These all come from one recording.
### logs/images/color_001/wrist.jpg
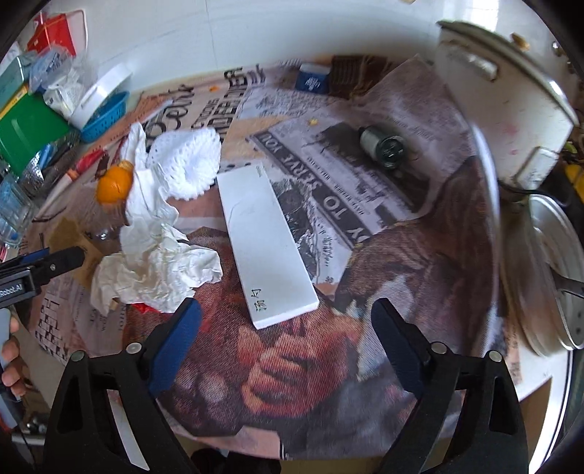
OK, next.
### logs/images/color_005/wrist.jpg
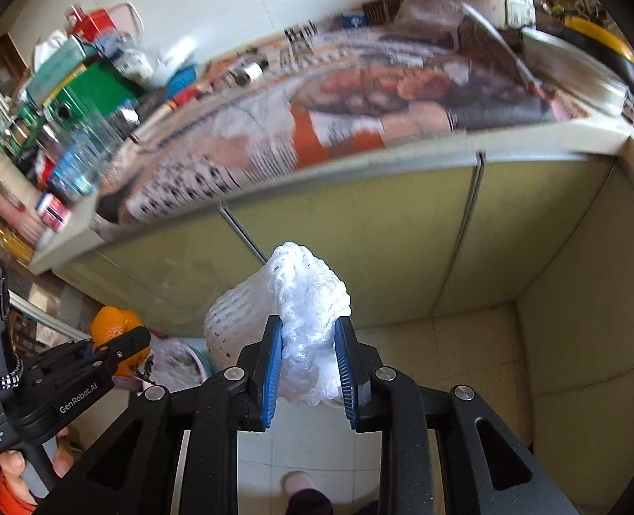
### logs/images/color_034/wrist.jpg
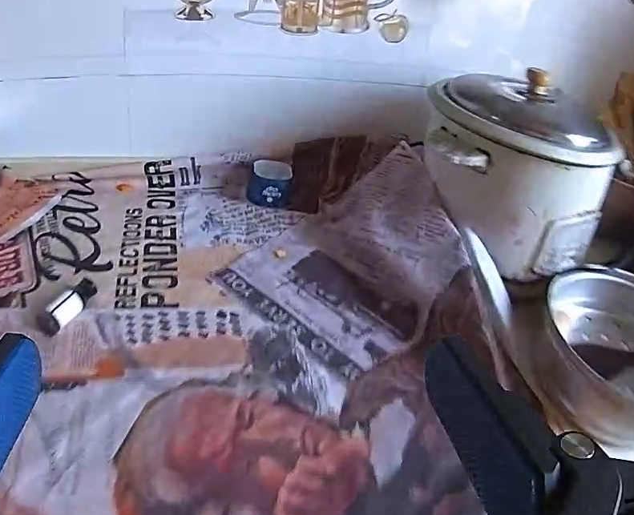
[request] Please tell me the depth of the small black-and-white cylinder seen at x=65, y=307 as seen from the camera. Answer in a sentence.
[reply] From where the picture was taken, the small black-and-white cylinder seen at x=65, y=307 is about 43.4 centimetres away.
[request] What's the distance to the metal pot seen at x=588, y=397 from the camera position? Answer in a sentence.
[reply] The metal pot seen at x=588, y=397 is at a depth of 40.2 centimetres.
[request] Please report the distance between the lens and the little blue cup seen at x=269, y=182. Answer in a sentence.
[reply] The range from the camera to the little blue cup seen at x=269, y=182 is 64.6 centimetres.
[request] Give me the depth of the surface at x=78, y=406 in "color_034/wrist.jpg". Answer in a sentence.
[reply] The image puts the surface at x=78, y=406 in "color_034/wrist.jpg" at a depth of 37.1 centimetres.
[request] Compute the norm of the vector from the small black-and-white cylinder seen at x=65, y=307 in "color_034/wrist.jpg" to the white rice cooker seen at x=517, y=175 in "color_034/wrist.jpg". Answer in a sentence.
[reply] The small black-and-white cylinder seen at x=65, y=307 in "color_034/wrist.jpg" and the white rice cooker seen at x=517, y=175 in "color_034/wrist.jpg" sit about 46.5 centimetres from each other.
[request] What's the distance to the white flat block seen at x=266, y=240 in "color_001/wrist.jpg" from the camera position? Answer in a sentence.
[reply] The z-distance from the camera to the white flat block seen at x=266, y=240 in "color_001/wrist.jpg" is 17.7 centimetres.
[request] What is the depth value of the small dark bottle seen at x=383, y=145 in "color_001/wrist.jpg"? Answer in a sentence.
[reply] From the lens, the small dark bottle seen at x=383, y=145 in "color_001/wrist.jpg" is about 20.8 centimetres away.
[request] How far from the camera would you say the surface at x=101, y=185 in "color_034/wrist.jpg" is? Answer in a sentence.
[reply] The image puts the surface at x=101, y=185 in "color_034/wrist.jpg" at a depth of 66.4 centimetres.
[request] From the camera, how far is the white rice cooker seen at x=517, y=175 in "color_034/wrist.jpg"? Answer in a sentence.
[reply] From where the picture was taken, the white rice cooker seen at x=517, y=175 in "color_034/wrist.jpg" is about 46.5 centimetres away.
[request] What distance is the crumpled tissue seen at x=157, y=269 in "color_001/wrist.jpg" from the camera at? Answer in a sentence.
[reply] In camera coordinates, the crumpled tissue seen at x=157, y=269 in "color_001/wrist.jpg" has a depth of 14.2 centimetres.
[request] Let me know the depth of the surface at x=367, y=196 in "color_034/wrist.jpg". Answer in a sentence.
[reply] From where the picture was taken, the surface at x=367, y=196 in "color_034/wrist.jpg" is about 60.0 centimetres away.
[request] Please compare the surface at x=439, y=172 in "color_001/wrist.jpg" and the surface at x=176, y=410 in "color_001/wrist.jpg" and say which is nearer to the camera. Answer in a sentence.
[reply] Looking at the surface at x=439, y=172 in "color_001/wrist.jpg" and the surface at x=176, y=410 in "color_001/wrist.jpg", the camera sits closer to the surface at x=176, y=410 in "color_001/wrist.jpg".
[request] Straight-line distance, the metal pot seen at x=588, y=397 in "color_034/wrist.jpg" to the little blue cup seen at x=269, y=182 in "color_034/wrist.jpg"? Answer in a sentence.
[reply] As the crow flies, the metal pot seen at x=588, y=397 in "color_034/wrist.jpg" to the little blue cup seen at x=269, y=182 in "color_034/wrist.jpg" is 46.7 centimetres.
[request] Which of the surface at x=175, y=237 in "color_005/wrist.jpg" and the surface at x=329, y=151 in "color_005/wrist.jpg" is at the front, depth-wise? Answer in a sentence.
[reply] Of the surface at x=329, y=151 in "color_005/wrist.jpg" and the surface at x=175, y=237 in "color_005/wrist.jpg", the one nearer the lens is the surface at x=329, y=151 in "color_005/wrist.jpg".
